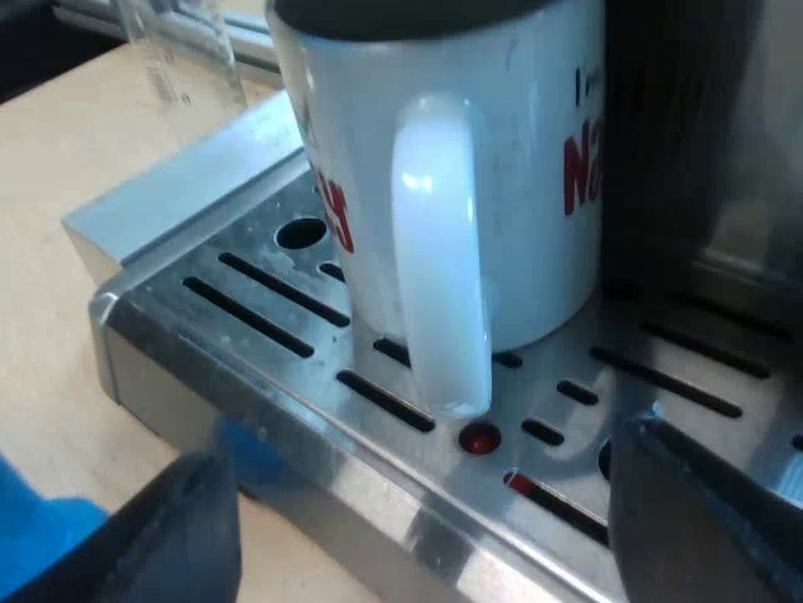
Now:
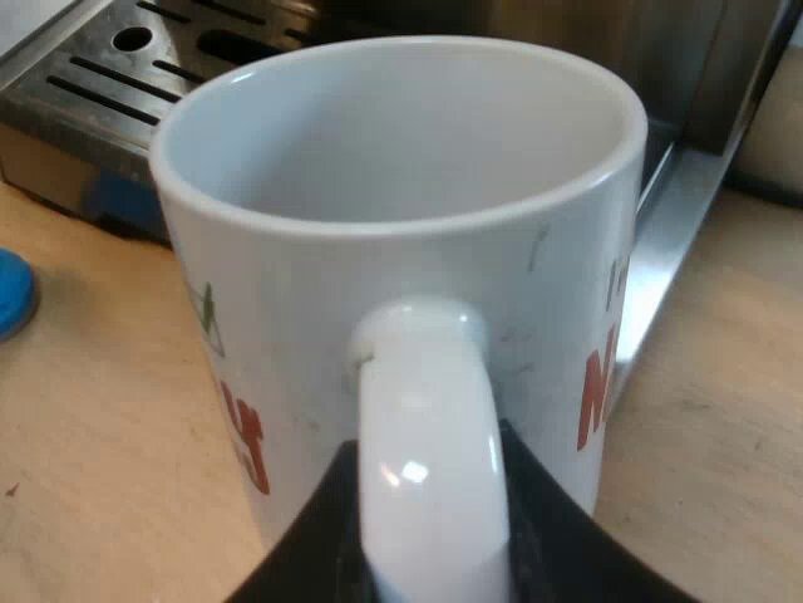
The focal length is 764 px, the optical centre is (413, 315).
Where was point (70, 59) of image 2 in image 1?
[220, 256]
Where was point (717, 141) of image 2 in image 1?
out of view
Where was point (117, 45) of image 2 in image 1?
[280, 241]
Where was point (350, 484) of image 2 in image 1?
on the gripper
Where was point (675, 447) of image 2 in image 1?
out of view
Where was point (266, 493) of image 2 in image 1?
moved
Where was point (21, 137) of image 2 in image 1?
[136, 356]
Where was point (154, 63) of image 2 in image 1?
[322, 267]
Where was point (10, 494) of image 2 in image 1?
out of view
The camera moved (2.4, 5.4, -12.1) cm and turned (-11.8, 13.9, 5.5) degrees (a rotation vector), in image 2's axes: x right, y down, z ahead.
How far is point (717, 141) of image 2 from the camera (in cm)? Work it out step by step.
Match in image 1: out of view, so can't triangulate
Depth ≈ 31.6 cm
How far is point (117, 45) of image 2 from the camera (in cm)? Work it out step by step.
Match in image 1: (280, 241)
Lens distortion: small
With the camera's turn undone = (280, 241) rotated by (11.8, -13.9, -5.5) degrees = (50, 88)
Disparity in x = 50 - 117 = -67 px
Pixels from centre = 50 - 413 = -363 px
Depth = (focal length × move right - pixels from centre × move ahead) / disparity = (764 × 2.4 - (-363) × (-12.1)) / (-67) = (1833.6 - 4392.3) / (-67) = -2558.7 / (-67) = 38.2 cm
